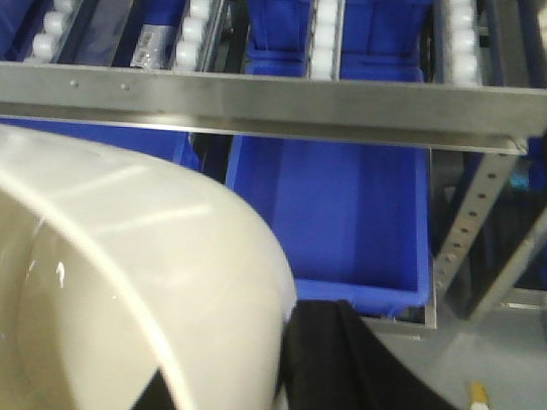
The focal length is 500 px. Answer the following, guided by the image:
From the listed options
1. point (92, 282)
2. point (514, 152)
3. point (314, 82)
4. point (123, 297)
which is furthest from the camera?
point (514, 152)

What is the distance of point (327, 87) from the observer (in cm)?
46.4

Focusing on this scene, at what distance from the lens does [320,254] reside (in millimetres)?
941

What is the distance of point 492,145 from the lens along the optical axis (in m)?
0.519

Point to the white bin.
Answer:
(97, 310)

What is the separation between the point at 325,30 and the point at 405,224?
0.456m

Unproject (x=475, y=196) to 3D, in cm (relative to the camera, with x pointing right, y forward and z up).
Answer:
(28.7, 72.4, 1.1)

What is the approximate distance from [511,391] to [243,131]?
32.27 inches

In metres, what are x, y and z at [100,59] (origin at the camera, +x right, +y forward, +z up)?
(-0.192, 0.561, 0.161)

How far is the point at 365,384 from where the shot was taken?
3.18 inches

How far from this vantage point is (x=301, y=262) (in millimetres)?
934

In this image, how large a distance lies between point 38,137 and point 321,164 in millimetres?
945

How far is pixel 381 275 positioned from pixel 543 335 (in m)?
0.394

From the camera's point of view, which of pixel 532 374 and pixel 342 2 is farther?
pixel 532 374

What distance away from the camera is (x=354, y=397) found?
0.084 meters

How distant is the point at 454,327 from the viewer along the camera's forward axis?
0.978 m

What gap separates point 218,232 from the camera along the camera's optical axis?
10.5 cm
